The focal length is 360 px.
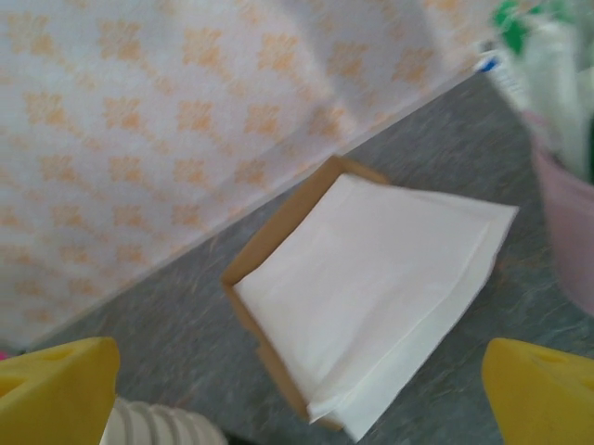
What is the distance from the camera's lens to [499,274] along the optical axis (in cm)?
32.0

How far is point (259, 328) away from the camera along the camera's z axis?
39.9cm

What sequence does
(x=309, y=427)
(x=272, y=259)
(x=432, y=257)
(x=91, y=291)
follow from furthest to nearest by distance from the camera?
1. (x=91, y=291)
2. (x=272, y=259)
3. (x=309, y=427)
4. (x=432, y=257)

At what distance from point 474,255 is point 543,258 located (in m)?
0.096

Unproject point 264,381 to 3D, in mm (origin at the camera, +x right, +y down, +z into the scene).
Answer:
(-40, 178, 396)

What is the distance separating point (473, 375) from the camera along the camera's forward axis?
0.289m

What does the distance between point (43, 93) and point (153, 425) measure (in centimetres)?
43.5

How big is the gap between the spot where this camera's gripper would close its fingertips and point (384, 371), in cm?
19.4

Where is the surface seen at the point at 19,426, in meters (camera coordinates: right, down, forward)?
(-0.049, 0.036, 0.062)

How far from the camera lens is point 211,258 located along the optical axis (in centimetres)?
57.8

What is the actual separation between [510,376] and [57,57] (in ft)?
1.759

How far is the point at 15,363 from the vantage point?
0.246 feet

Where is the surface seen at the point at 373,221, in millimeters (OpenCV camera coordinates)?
(77, 2, 384)

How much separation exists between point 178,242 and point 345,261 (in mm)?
392

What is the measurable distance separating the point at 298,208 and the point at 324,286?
0.116 m

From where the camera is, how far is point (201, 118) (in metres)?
0.510

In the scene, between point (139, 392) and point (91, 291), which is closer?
point (139, 392)

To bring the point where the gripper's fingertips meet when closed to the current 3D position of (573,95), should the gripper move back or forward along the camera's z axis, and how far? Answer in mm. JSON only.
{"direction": "forward", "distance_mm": 65}

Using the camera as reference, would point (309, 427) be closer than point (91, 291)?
Yes

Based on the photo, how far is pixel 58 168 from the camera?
52.8cm

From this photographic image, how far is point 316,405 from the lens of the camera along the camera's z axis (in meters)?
0.279

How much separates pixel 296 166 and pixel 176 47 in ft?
0.793

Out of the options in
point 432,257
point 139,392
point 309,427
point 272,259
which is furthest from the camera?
point 139,392

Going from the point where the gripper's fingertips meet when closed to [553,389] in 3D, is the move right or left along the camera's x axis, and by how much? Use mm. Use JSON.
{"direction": "right", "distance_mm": 48}

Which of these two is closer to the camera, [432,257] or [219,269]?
[432,257]

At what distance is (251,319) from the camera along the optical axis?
1.329 feet

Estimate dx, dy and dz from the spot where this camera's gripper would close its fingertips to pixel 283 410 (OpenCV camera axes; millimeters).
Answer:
(-18, 157, 270)
